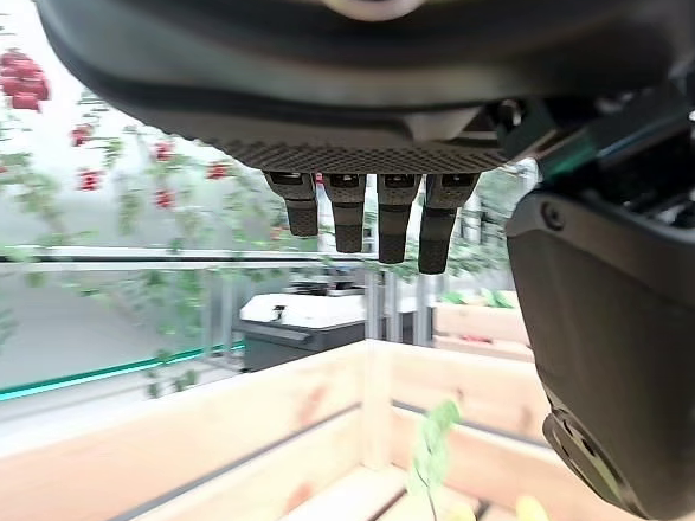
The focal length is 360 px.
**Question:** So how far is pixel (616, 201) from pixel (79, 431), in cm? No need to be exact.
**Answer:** 29 centimeters

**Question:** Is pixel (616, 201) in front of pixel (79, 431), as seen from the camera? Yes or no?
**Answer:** Yes

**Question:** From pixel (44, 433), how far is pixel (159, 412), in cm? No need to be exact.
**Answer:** 6 centimeters

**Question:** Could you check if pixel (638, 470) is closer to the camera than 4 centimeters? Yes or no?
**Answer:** No

